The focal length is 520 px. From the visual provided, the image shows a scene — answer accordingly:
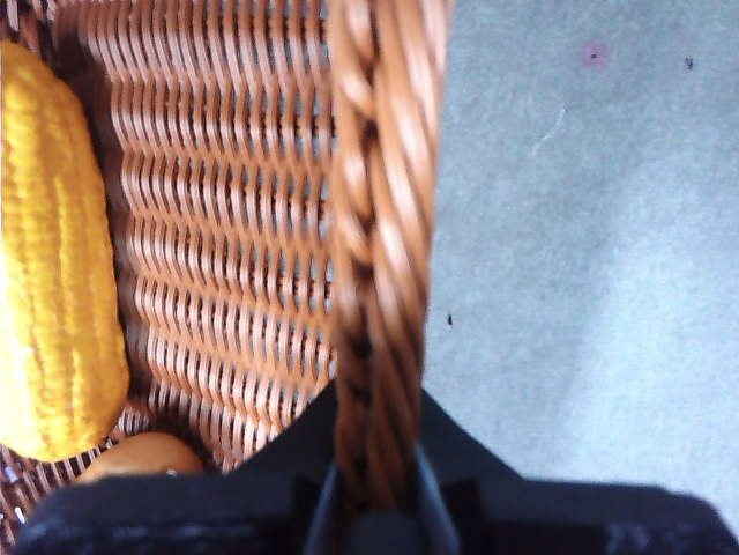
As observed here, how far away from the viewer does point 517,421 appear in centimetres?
25.8

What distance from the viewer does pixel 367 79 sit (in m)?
0.074

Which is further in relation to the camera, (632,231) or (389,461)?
(632,231)

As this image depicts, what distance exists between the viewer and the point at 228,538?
0.053m

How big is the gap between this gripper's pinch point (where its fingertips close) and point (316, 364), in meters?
0.035

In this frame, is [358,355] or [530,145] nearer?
[358,355]

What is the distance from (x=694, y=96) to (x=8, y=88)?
25.4 centimetres

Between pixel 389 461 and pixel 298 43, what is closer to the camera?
pixel 389 461

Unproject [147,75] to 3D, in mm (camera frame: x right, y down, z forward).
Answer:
(-77, -66, 174)

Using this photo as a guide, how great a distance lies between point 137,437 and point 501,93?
8.13 inches

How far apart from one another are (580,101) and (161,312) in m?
0.193

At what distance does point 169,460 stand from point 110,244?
8.1 centimetres

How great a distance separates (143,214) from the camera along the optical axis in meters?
0.184

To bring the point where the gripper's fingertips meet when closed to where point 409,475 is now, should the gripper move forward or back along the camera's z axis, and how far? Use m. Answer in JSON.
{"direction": "back", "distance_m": 0.048}

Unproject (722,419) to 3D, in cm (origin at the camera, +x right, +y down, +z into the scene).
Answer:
(15.4, 6.4, 23.4)

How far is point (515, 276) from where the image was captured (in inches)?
9.70

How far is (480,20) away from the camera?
0.231 meters

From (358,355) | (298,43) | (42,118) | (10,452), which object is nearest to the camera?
(358,355)

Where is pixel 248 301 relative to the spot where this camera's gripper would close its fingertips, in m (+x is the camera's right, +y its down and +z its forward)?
(-0.043, -0.018, 0.037)

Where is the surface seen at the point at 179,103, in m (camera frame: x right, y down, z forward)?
(-0.065, -0.056, 0.171)

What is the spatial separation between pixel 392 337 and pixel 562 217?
18.0 centimetres

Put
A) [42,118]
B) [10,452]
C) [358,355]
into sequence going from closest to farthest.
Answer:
[358,355] < [42,118] < [10,452]

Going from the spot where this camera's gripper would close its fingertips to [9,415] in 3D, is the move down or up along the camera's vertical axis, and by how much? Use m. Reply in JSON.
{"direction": "down", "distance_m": 0.022}

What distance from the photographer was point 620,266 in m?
0.234

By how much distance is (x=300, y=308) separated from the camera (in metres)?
0.163

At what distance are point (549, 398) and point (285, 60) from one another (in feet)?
0.629

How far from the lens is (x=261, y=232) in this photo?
16.5 centimetres
